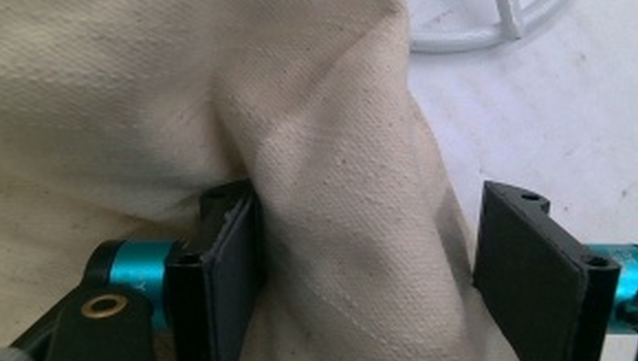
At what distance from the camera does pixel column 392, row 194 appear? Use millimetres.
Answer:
80 millimetres
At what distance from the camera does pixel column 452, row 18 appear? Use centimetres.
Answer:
13.3 centimetres
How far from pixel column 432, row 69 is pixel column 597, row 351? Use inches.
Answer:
3.3 inches
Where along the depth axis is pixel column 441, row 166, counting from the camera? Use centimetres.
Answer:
10.1 centimetres
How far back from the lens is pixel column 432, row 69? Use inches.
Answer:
5.1 inches
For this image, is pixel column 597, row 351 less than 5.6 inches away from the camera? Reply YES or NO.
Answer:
YES
